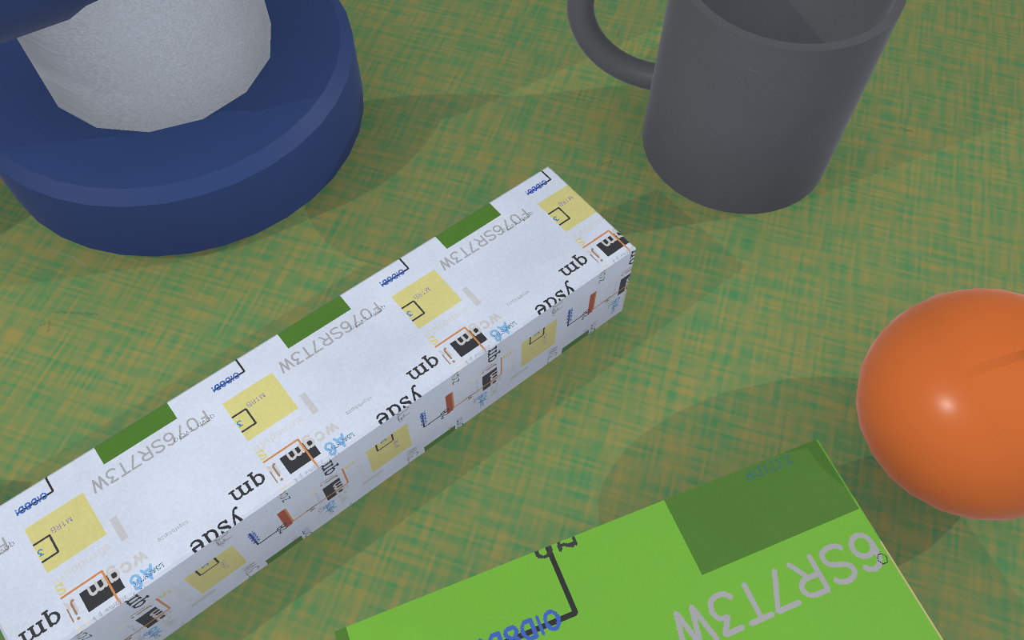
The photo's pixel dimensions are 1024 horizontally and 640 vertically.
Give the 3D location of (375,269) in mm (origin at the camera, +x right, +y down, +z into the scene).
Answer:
(-47, -18, 298)

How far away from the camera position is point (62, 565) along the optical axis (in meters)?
0.208

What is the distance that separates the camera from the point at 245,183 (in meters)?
0.280

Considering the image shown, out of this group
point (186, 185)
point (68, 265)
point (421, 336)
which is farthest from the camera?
point (68, 265)

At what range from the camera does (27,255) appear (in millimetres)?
300

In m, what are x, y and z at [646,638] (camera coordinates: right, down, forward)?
(0.032, 0.076, 0.204)

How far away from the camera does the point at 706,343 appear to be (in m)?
0.284

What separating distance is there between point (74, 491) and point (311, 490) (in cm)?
5.8

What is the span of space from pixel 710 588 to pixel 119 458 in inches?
6.02

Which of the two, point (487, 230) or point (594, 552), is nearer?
point (594, 552)

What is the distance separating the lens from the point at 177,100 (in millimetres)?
277

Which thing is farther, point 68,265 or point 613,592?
point 68,265

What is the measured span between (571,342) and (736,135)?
0.086 m

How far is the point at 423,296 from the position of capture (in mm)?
249

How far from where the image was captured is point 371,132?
331mm

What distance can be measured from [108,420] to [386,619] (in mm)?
121

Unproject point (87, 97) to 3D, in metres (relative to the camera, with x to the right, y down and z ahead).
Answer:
(-0.134, -0.070, 0.272)

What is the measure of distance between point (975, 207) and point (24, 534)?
1.053ft

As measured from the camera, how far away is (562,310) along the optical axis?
25.6cm

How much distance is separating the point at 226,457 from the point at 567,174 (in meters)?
0.163

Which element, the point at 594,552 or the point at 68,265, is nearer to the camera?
the point at 594,552

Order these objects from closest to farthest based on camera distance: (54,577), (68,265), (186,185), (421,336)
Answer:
(54,577), (421,336), (186,185), (68,265)

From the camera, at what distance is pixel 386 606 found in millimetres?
240
